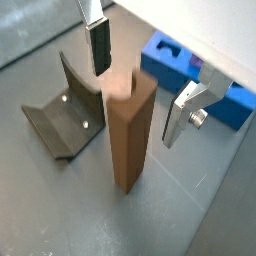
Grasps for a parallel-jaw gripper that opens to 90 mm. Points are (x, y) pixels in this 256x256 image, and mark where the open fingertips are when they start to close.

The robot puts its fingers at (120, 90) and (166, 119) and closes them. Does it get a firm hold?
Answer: Yes

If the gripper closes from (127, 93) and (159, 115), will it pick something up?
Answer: Yes

